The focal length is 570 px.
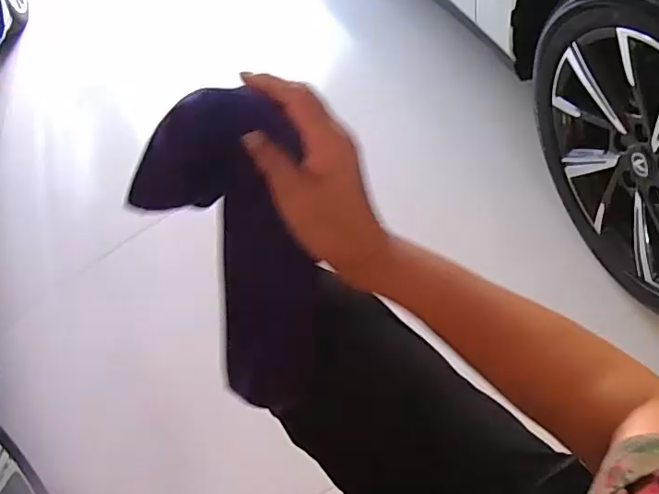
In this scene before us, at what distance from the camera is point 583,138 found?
957mm

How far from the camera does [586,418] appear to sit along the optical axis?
1.112ft

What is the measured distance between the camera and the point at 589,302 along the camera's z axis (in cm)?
117.1

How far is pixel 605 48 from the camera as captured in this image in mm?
760

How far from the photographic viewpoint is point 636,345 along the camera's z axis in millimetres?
1066

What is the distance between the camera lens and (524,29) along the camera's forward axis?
3.125 ft

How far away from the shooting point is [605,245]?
1.00 meters

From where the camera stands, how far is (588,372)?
32.7 cm
